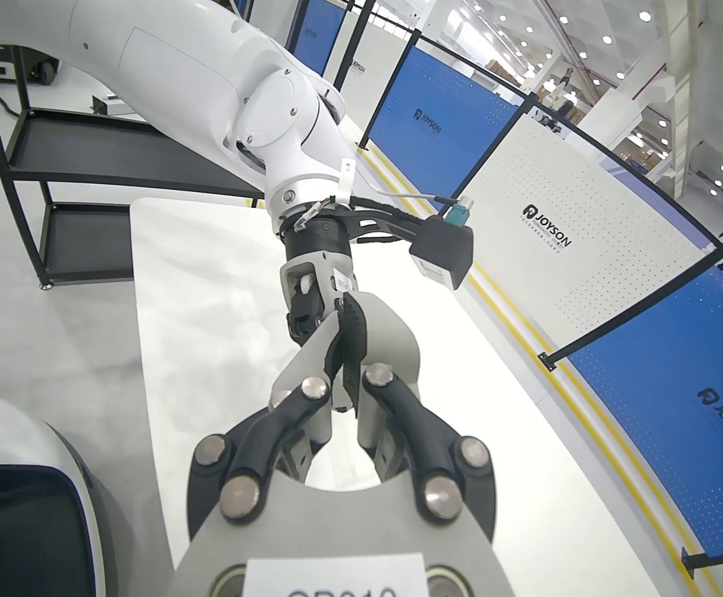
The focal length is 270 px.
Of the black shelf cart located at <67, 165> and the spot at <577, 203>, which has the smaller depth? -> The black shelf cart located at <67, 165>.
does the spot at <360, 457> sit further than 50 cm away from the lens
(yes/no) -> no
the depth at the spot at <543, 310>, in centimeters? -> 171.8 cm, roughly.
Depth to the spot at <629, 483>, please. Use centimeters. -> Depth: 151.1 cm.
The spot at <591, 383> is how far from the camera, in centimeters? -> 170.5 cm from the camera.
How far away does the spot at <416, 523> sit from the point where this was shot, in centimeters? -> It's about 5.5 cm away.
